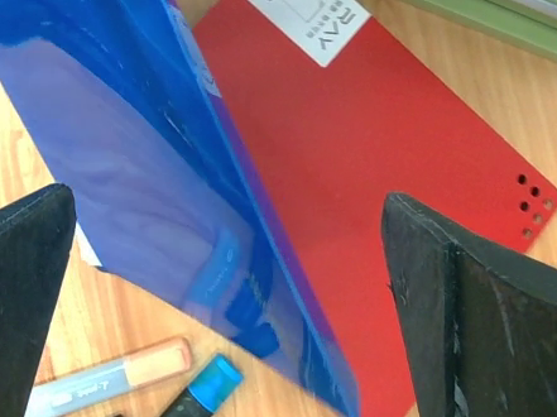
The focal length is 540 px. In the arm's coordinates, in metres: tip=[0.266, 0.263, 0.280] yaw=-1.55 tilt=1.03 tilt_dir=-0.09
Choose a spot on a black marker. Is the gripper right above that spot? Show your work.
Black marker: at (202, 397)
Going straight down, the gripper lands at: (178, 209)
Gap right in the picture ≈ 0.017 m
Gap up in the picture ≈ -0.131 m
Picture right, in the arm's axes = (cos(yaw), sin(yaw)) = (cos(-1.55), sin(-1.55)) = (0.021, -1.000)
Picture up, in the arm's axes = (-sin(yaw), cos(yaw)) = (1.000, 0.021)
Move = gap right * picture right + gap up * picture up = 0.017 * (0.021, -1.000) + (-0.131) * (1.000, 0.021) = (-0.131, -0.020) m
New position = tip + move = (0.266, 0.263) + (-0.131, -0.020) = (0.135, 0.243) m
Length of the move = sqrt((-0.131)^2 + (-0.020)^2) = 0.133 m
Lined up (within 0.02 m)? 0.133 >= 0.02, so no
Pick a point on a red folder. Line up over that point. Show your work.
Red folder: at (358, 129)
Going straight down, the gripper lands at: (178, 209)
Gap right in the picture ≈ 0.131 m
Gap up in the picture ≈ 0.059 m
Picture right, in the arm's axes = (cos(yaw), sin(yaw)) = (cos(-1.55), sin(-1.55)) = (0.021, -1.000)
Picture up, in the arm's axes = (-sin(yaw), cos(yaw)) = (1.000, 0.021)
Move = gap right * picture right + gap up * picture up = 0.131 * (0.021, -1.000) + 0.059 * (1.000, 0.021) = (0.062, -0.130) m
New position = tip + move = (0.266, 0.263) + (0.062, -0.130) = (0.328, 0.133) m
Length of the move = sqrt(0.062^2 + (-0.130)^2) = 0.144 m
Already lined up (within 0.02 m)? 0.144 >= 0.02, so no
